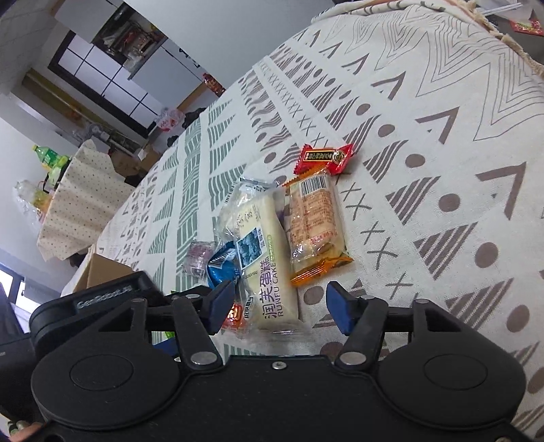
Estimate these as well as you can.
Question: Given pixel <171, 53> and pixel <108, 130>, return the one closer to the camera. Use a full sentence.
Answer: Pixel <171, 53> and pixel <108, 130> differ in depth, and the closer of them is pixel <171, 53>.

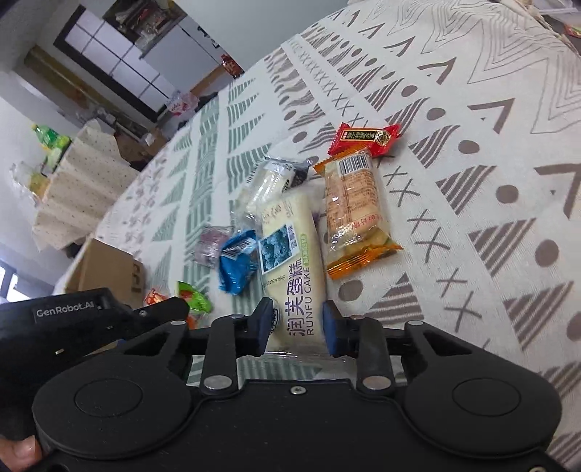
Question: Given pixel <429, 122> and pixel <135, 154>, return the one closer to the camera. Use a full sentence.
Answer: Pixel <429, 122> and pixel <135, 154> differ in depth, and the closer of them is pixel <429, 122>.

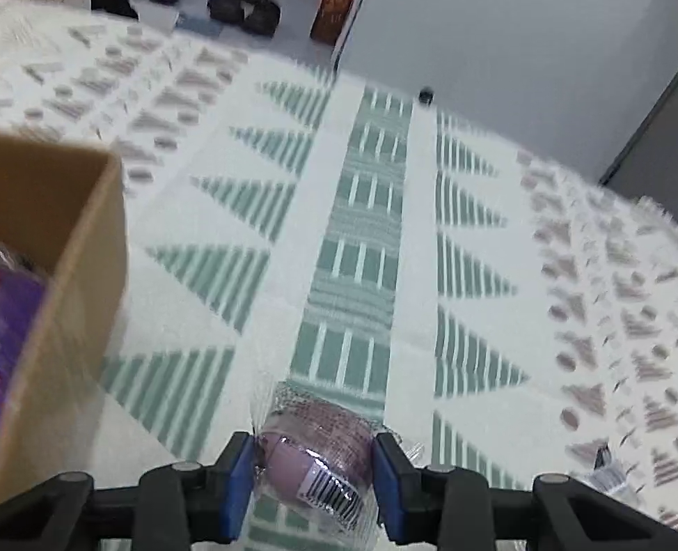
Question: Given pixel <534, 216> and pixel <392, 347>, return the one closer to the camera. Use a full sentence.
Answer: Pixel <534, 216> and pixel <392, 347> differ in depth, and the closer of them is pixel <392, 347>.

